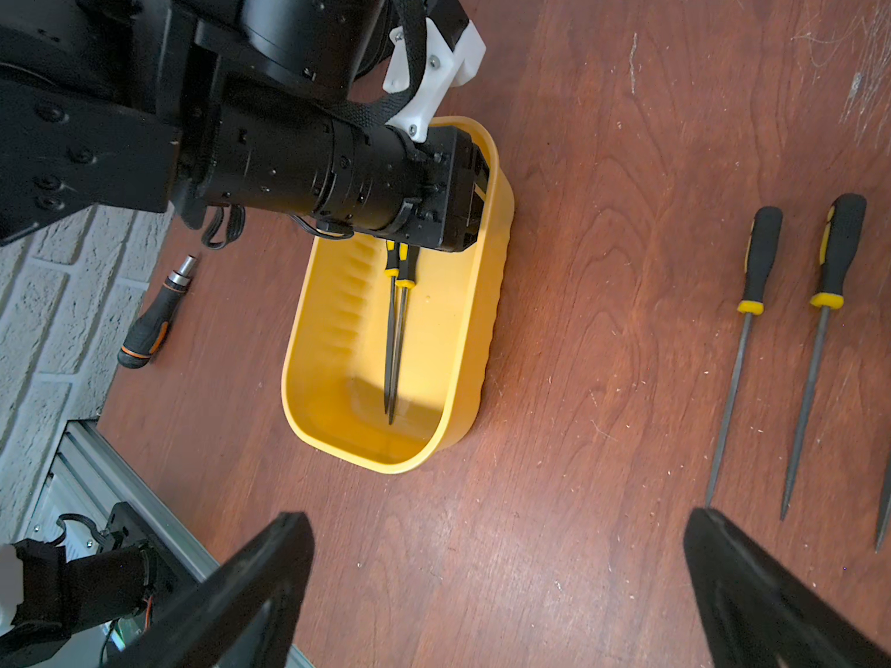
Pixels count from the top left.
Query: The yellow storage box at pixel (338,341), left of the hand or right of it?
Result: left
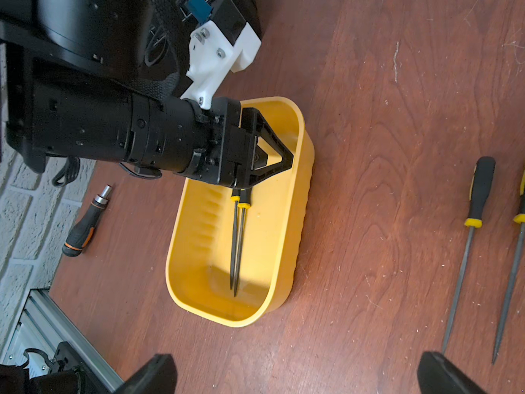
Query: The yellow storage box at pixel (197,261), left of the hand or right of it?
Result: left
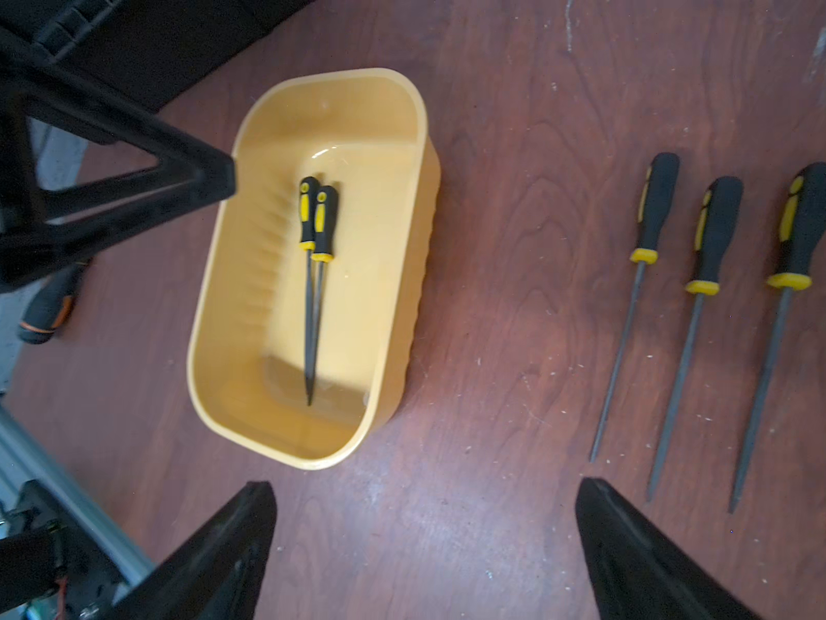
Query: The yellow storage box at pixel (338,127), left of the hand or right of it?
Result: left
